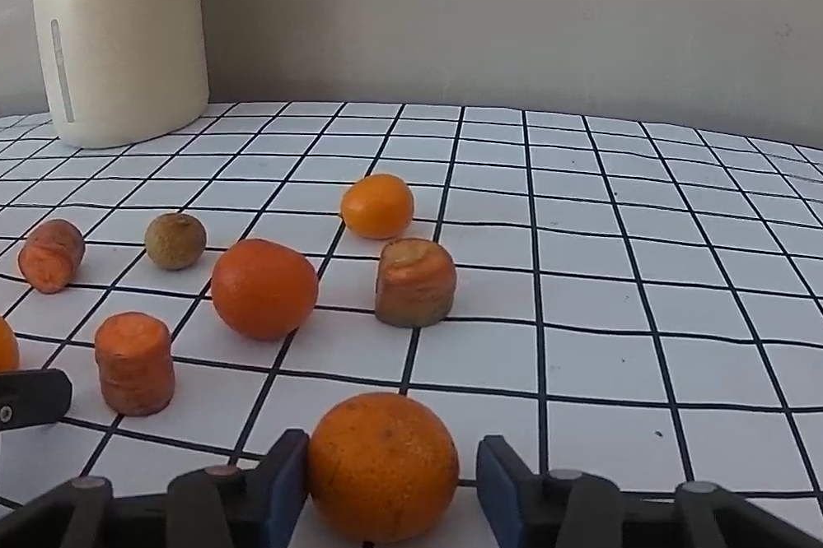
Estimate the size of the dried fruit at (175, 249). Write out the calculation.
Actual size ≈ 2.6 cm
Edges: (175, 213), (175, 270)
Apparent size = 270 − 213 = 57 px
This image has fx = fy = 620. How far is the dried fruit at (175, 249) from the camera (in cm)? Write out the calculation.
Distance from the camera = focal length × actual size / apparent size = 620 × 2.6 / 57 = 28.3 cm
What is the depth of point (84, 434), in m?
0.187
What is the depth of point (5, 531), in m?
0.069
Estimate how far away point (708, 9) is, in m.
0.407
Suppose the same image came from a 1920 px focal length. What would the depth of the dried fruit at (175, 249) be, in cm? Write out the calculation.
Distance from the camera = focal length × actual size / apparent size = 1920 × 2.6 / 57 = 87.6 cm
